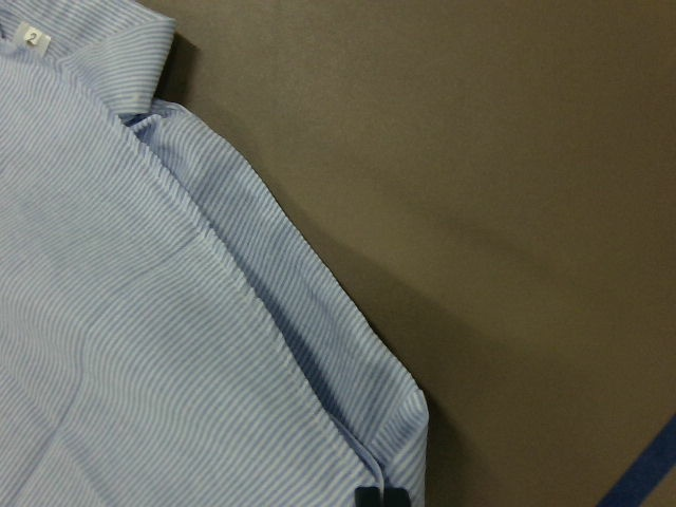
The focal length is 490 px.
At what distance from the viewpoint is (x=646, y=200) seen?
0.571 feet

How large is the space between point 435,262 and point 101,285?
0.451ft

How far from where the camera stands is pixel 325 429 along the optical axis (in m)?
0.164

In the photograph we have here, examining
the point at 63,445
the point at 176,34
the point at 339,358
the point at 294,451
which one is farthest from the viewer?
the point at 176,34

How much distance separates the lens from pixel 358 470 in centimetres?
15.8

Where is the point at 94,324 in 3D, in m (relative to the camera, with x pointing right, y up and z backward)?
(-0.099, -0.030, -0.198)

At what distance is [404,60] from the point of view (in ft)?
0.667

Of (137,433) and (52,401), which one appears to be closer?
(137,433)

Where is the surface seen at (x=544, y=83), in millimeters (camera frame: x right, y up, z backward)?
(79, 64, -187)

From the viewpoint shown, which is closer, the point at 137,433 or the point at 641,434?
the point at 641,434

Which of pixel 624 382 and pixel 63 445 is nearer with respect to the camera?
pixel 624 382

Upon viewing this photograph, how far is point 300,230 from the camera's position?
0.209 meters

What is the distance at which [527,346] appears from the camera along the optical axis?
18.0 centimetres

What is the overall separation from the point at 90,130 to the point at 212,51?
0.217ft

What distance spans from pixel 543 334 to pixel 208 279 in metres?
0.128

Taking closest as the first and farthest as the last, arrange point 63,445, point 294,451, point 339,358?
point 294,451 → point 339,358 → point 63,445

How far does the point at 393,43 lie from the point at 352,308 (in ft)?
0.368

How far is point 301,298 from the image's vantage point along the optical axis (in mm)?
196

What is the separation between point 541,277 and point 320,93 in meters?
0.118

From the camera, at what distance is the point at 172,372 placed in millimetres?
183

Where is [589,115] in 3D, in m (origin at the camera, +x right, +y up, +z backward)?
(0.093, 0.051, -0.182)

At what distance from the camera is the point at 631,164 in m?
0.176

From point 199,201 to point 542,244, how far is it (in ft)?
0.450
